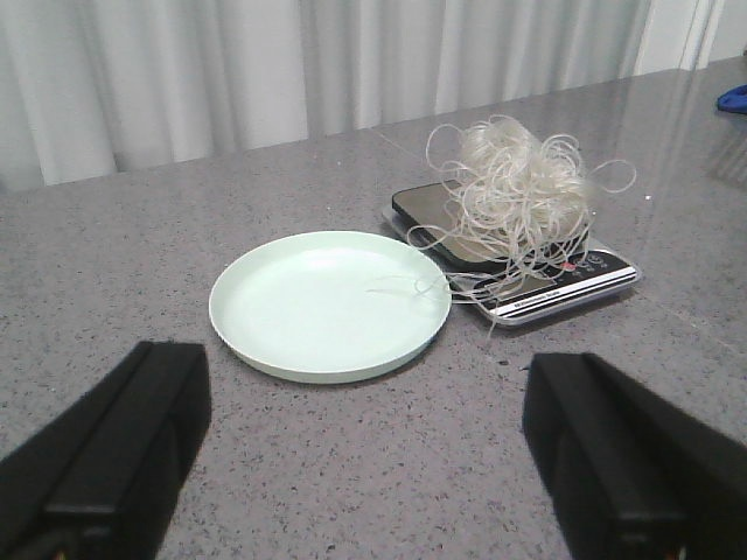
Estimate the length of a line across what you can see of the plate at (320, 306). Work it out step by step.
True size ≈ 18.3 cm
Edges: (209, 307), (449, 307)
Size in the image = 449 - 209 = 240 px
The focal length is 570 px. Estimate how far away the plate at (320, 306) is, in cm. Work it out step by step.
Depth = focal length * true size / size in the image = 570 * 18.3 / 240 = 43.5 cm
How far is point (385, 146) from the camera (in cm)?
77.6
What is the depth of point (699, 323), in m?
0.442
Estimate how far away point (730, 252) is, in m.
0.532
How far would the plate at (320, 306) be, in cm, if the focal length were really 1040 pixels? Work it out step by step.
Depth = focal length * true size / size in the image = 1040 * 18.3 / 240 = 79.3 cm
